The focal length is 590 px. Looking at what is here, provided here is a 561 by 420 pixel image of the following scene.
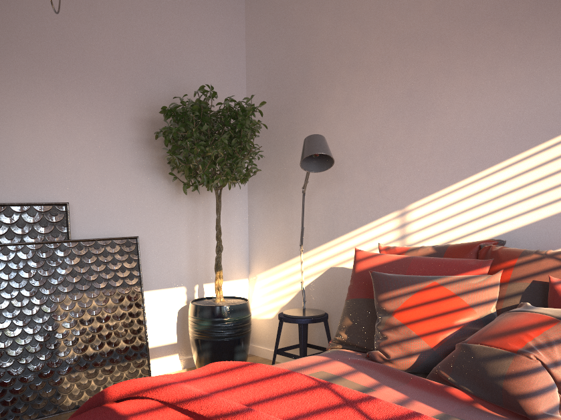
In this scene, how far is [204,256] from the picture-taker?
4466mm

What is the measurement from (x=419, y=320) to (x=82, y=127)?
2475mm

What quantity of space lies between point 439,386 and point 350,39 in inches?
97.9

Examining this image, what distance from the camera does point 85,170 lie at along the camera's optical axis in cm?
384

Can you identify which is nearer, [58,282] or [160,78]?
[58,282]

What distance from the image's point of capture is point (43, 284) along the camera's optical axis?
346 cm

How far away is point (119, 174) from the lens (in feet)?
13.1

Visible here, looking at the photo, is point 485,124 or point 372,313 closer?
point 372,313

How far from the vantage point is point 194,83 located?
4.40 meters

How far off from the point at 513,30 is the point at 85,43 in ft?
8.38

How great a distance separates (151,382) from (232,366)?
38cm

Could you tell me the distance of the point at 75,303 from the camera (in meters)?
3.57

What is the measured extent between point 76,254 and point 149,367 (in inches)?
34.7

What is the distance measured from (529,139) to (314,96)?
1595 millimetres

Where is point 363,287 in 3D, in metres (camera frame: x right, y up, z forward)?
(0.43, -0.40, 3.01)

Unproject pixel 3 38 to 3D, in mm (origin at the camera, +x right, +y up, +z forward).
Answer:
(-1606, 991, 3516)

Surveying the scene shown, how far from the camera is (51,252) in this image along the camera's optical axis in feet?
11.6

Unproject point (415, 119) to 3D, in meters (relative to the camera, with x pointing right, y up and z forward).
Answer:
(0.80, 0.54, 3.56)

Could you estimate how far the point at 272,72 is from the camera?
4497mm

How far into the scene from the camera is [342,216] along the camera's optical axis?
4.01 m

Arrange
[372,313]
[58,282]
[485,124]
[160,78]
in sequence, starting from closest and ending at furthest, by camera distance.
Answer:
[372,313] → [485,124] → [58,282] → [160,78]

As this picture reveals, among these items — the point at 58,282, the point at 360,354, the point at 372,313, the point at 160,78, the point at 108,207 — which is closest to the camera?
the point at 360,354
